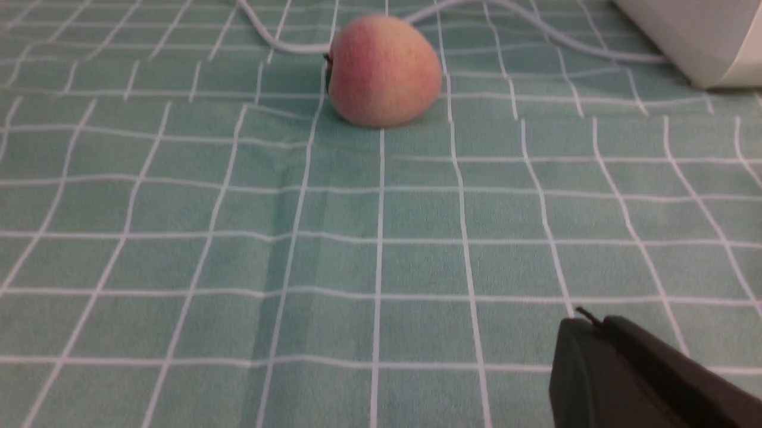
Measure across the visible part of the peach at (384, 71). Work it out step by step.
True size: about 7.4 cm
Opposite edges: (328, 71), (441, 71)
Size in the image = 441 - 328 = 113 px
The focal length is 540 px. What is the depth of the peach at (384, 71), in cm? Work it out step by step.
Depth = focal length * true size / size in the image = 540 * 7.4 / 113 = 35.4 cm
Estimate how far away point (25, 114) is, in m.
0.346
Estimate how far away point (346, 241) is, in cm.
29.2
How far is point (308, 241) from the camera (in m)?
0.289
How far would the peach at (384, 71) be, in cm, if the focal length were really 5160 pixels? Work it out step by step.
Depth = focal length * true size / size in the image = 5160 * 7.4 / 113 = 337.9 cm
